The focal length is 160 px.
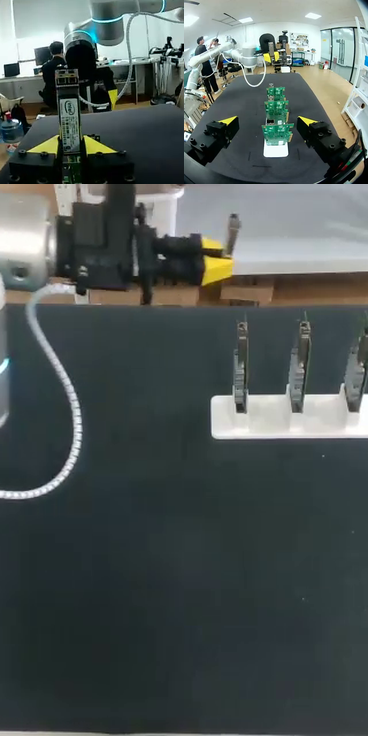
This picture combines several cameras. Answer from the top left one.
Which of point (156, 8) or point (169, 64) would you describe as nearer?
point (156, 8)

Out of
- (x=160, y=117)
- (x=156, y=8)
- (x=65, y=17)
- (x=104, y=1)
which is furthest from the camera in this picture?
(x=65, y=17)

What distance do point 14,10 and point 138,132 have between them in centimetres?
340.5

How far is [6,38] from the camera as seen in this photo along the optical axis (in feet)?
9.646

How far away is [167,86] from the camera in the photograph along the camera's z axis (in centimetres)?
240.8

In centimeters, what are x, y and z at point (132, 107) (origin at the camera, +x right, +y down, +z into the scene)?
(70.5, 28.4, 273.1)

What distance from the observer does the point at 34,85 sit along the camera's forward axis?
3211mm

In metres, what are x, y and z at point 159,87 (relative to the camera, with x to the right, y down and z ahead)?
(1.180, -0.058, 2.610)

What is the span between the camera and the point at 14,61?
3.079m

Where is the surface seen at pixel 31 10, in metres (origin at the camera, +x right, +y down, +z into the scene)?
(-1.203, -1.659, 2.760)

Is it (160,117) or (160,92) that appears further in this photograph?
(160,92)

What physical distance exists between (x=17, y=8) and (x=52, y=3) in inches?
31.70

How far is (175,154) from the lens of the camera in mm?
402

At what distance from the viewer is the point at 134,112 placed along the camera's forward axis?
2.385 feet

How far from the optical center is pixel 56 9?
2.763 meters

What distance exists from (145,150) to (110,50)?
8.900 ft

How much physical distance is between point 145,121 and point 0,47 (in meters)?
3.251

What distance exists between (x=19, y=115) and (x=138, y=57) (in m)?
2.342

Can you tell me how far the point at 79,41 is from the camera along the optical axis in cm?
35.5

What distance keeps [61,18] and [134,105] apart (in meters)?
2.135

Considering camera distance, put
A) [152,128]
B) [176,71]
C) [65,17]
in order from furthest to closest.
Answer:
1. [65,17]
2. [176,71]
3. [152,128]

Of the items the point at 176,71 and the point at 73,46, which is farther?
the point at 176,71

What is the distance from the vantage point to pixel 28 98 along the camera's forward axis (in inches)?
129.51
